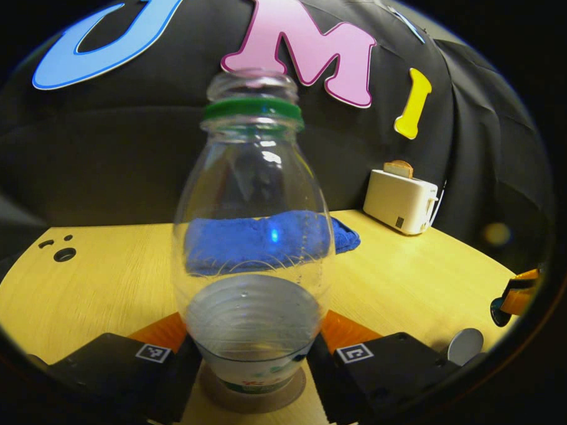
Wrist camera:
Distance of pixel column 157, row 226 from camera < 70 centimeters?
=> Yes.
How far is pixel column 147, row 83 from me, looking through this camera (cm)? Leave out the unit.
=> 20.3
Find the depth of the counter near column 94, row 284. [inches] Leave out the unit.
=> 6.5
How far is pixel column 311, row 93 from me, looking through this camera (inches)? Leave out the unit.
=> 13.6
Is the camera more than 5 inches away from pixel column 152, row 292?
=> Yes.
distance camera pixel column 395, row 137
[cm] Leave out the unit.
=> 51.8
